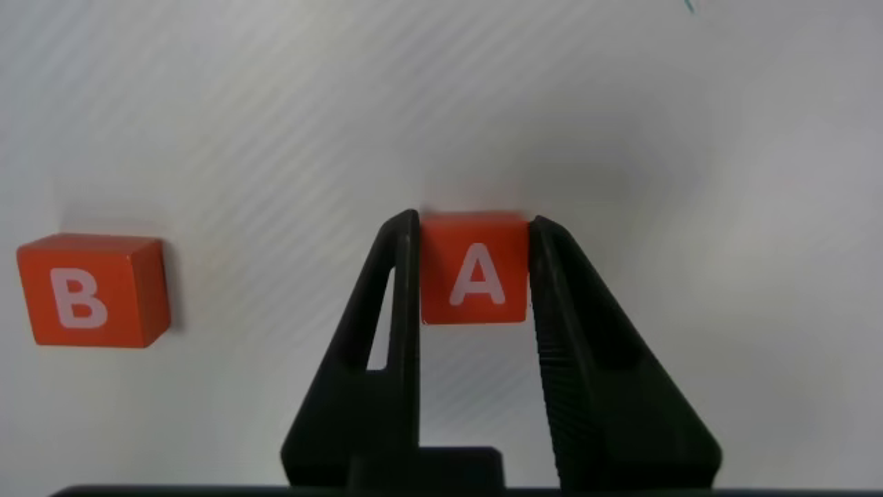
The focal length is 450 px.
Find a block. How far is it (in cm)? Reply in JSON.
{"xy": [93, 275], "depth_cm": 11.8}
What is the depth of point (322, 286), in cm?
13.8
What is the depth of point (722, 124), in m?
0.130
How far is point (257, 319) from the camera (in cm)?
14.0
